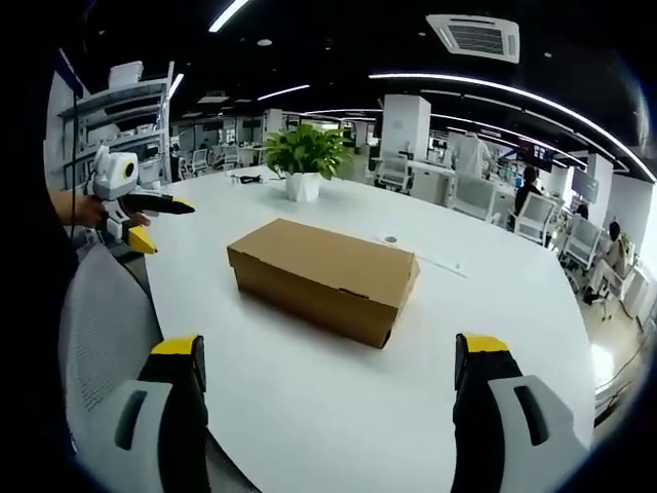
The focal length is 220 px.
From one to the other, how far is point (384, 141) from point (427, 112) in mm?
1577

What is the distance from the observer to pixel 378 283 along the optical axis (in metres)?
0.291

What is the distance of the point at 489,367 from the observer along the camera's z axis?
0.063 metres

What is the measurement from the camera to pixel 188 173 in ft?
15.010

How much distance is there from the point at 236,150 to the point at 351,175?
3410 millimetres

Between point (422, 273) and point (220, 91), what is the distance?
683.3 centimetres

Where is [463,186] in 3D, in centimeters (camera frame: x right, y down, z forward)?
(129.8, -55.6, 176.7)

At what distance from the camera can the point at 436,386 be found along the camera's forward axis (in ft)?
0.740

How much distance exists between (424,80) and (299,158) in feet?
15.913

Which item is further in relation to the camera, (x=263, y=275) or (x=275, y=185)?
(x=275, y=185)

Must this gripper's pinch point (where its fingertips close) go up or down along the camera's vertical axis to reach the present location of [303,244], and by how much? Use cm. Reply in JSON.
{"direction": "up", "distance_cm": 5.3}

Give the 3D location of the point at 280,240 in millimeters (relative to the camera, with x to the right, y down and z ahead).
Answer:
(-89, -5, 390)

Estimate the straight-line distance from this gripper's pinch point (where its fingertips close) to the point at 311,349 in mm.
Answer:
193

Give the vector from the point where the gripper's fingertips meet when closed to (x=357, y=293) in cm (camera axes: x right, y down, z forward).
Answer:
(2.5, 0.9, 14.5)

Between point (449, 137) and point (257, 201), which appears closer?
point (257, 201)

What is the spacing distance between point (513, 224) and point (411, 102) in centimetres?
448.5

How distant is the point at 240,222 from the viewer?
2.256 ft

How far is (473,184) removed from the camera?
1.670 m

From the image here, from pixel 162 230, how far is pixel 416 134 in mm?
5794

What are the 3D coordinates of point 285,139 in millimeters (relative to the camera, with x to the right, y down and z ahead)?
(-174, -414, 779)

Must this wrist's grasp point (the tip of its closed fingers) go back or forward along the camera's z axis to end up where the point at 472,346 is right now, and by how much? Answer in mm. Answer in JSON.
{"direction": "back", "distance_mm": 45}

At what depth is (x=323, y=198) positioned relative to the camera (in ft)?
3.165

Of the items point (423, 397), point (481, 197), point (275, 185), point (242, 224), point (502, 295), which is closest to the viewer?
point (423, 397)

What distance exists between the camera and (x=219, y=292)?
37.9 cm

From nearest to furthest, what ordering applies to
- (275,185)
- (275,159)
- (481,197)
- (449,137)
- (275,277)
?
(275,277), (275,159), (275,185), (481,197), (449,137)

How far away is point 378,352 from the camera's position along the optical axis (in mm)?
286

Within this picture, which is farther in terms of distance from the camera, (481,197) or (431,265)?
(481,197)
